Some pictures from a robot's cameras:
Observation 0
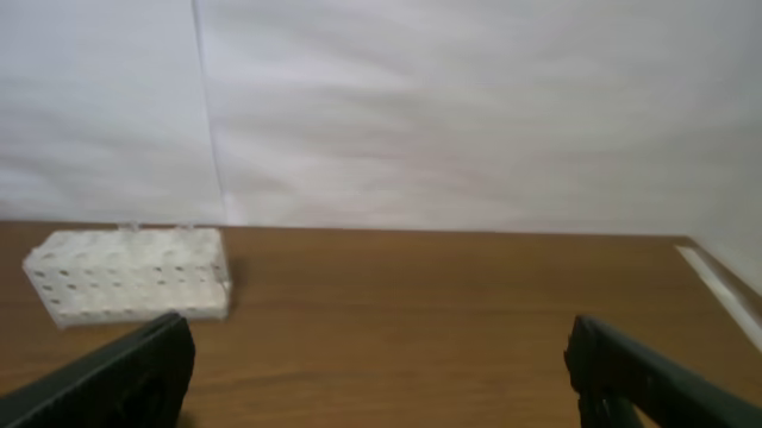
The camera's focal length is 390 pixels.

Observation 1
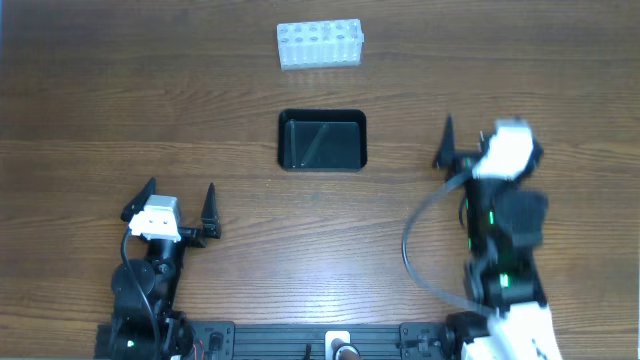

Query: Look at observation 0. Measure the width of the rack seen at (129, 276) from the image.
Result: roughly 10.9 cm
